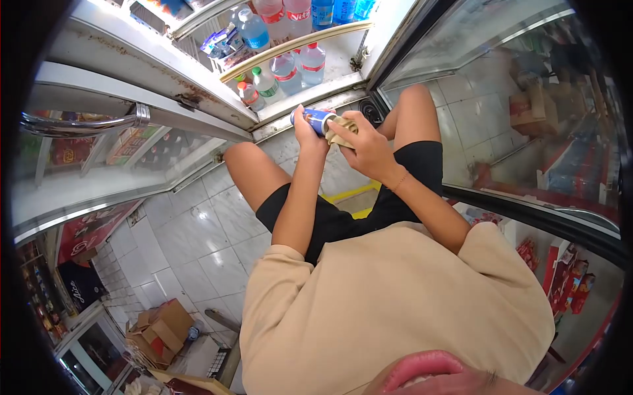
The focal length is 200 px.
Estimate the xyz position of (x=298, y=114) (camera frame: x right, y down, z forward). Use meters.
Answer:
(-0.059, -0.191, 0.425)

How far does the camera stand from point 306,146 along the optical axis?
410 millimetres

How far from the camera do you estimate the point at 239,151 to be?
0.447 meters

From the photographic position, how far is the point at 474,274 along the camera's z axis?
0.725ft

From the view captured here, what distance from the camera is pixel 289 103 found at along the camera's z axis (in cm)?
78.5

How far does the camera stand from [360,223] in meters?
0.500

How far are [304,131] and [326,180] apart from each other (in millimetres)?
608

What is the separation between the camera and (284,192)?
0.436m

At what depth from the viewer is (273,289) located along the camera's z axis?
0.303m

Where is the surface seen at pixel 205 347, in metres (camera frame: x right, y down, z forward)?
(-1.059, 1.311, 1.213)

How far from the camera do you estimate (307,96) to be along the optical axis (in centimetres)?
77.5

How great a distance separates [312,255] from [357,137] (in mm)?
262

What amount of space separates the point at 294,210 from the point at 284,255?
0.093m

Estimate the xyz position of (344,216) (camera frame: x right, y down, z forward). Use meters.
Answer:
(0.049, 0.042, 0.512)

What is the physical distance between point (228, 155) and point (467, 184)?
1.261m

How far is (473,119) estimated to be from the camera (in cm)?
103.4
